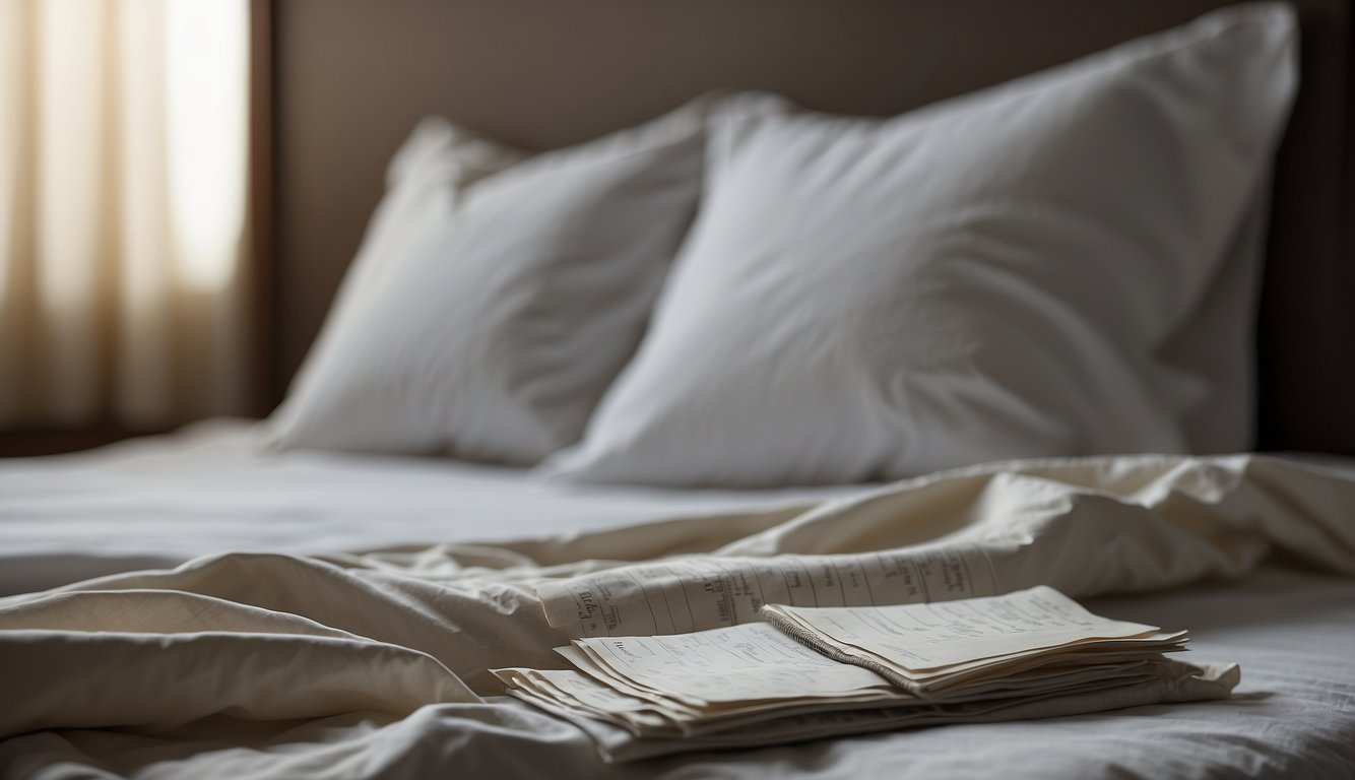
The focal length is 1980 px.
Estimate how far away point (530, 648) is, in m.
1.088
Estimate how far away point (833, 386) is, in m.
1.632
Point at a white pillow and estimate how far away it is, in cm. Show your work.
Position in the image: (499, 295)
Endpoints: (279, 445), (767, 104)
Size in the image = √((767 - 279)² + (445 - 104)²) = 595 px
True size ≈ 60.0 cm
Depth = focal length × true size / size in the image = 1980 × 60.0 / 595 = 199.7 cm
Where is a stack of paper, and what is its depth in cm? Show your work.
Position in the image: (863, 669)
Endpoints: (511, 691), (1232, 669)
Size in the image = √((1232 - 511)² + (691 - 669)²) = 721 px
True size ≈ 38.0 cm
Depth = focal length × true size / size in the image = 1980 × 38.0 / 721 = 104.4 cm
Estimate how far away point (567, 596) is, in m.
1.104
